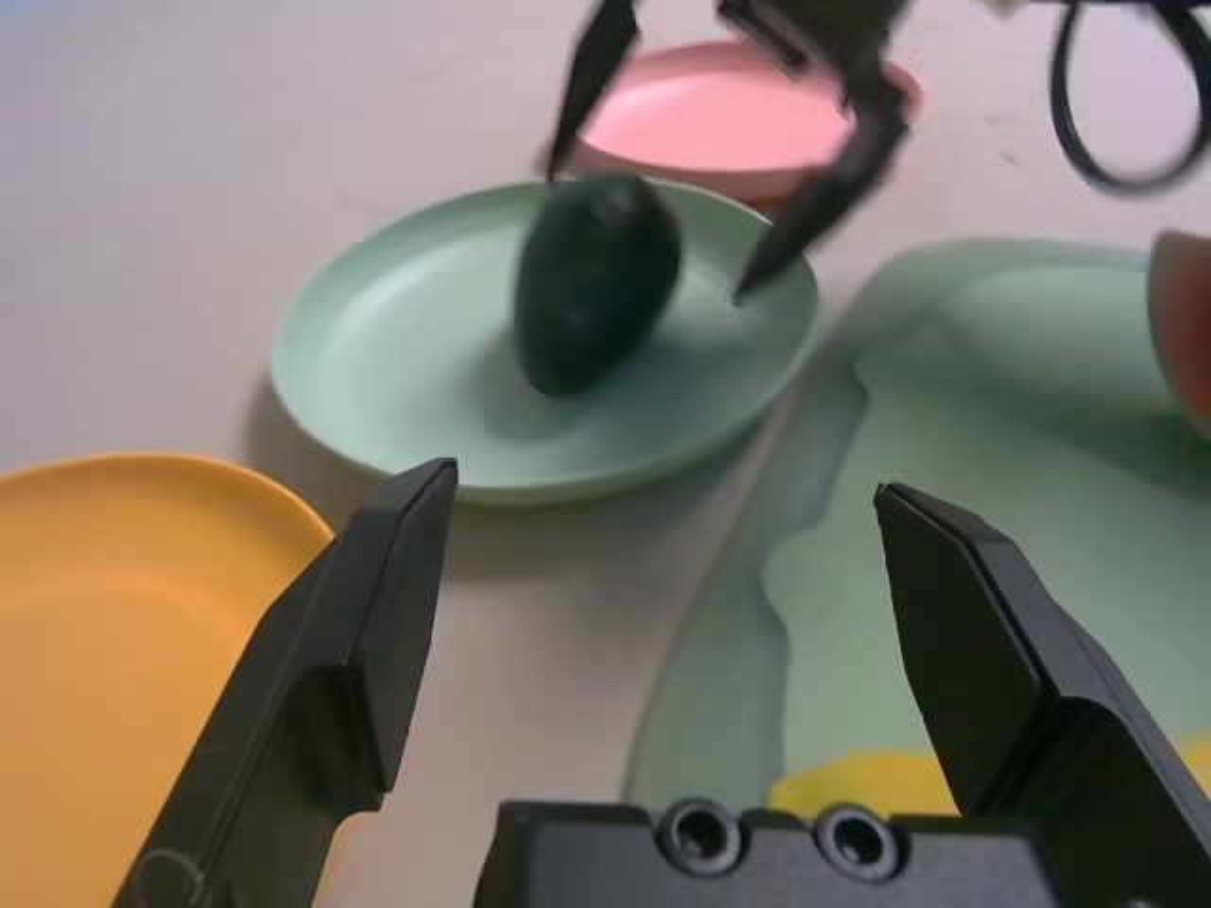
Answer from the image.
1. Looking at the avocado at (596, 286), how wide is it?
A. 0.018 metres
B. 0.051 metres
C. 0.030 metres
B
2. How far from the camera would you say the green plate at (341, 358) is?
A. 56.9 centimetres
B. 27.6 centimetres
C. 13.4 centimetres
B
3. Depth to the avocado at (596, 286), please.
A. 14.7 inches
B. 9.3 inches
B
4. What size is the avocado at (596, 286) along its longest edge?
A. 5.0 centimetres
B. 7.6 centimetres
B
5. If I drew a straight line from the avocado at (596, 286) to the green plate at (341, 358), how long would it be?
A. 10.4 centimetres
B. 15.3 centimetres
A
